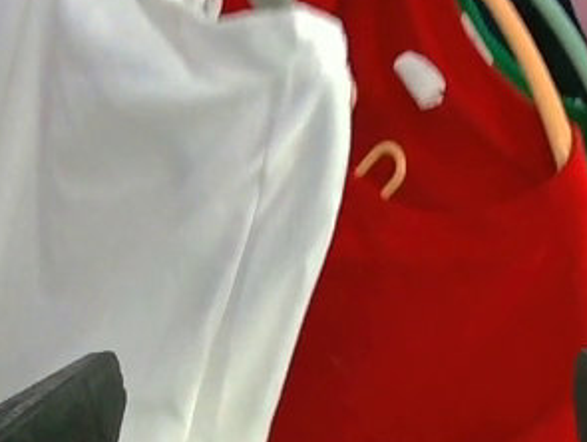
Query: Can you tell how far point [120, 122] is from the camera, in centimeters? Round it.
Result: 28 centimeters
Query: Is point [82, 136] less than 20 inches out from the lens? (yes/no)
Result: yes
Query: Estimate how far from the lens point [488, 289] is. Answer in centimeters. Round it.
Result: 31 centimeters
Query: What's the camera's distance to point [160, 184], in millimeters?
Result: 252 millimeters
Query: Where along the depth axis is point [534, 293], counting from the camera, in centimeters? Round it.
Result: 29 centimeters
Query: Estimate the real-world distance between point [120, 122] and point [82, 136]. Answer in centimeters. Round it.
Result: 4 centimeters
